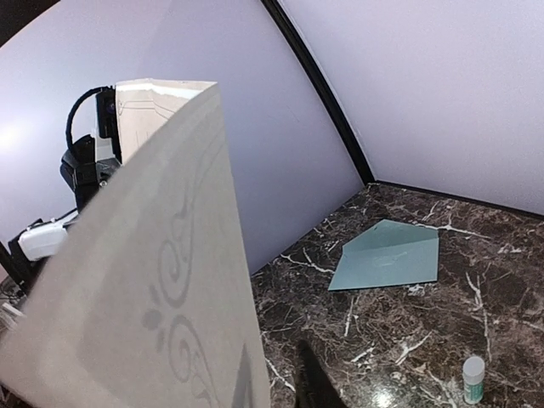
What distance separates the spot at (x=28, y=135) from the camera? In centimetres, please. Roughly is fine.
Roughly 56 centimetres from the viewpoint.
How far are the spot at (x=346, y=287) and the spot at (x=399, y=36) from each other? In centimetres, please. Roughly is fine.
Looks like 51 centimetres.
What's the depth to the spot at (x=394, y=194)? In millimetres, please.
The camera is 717 millimetres from the spot at (x=394, y=194).
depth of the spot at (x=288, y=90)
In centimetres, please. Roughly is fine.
77 centimetres or so.
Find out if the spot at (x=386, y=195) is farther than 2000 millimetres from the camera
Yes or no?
No
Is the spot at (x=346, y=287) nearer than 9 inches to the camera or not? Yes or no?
No
